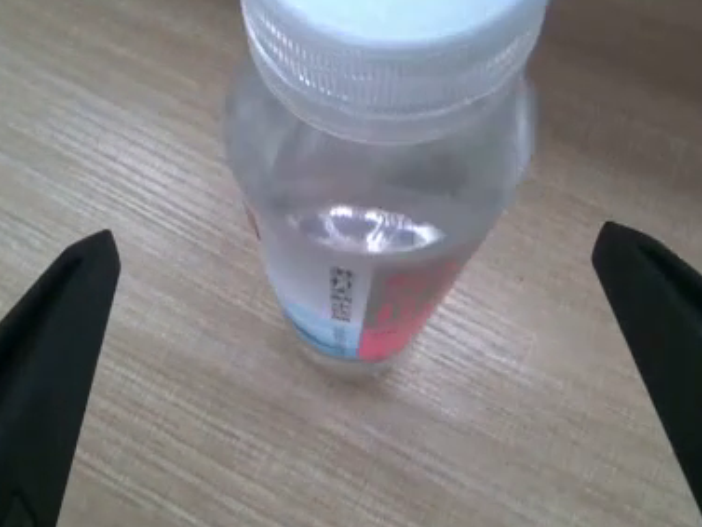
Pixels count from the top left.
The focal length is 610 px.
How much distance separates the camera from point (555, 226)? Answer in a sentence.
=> Along the camera's viewing axis, point (555, 226) is 27.1 cm out.
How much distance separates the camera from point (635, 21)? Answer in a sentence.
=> Along the camera's viewing axis, point (635, 21) is 30.7 cm out.
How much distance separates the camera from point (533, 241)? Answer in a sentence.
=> Along the camera's viewing axis, point (533, 241) is 26.9 cm out.
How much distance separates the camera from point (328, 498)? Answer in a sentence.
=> Along the camera's viewing axis, point (328, 498) is 23.2 cm out.
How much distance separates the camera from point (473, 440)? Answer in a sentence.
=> Along the camera's viewing axis, point (473, 440) is 24.1 cm out.
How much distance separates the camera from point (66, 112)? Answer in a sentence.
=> Along the camera's viewing axis, point (66, 112) is 28.4 cm out.
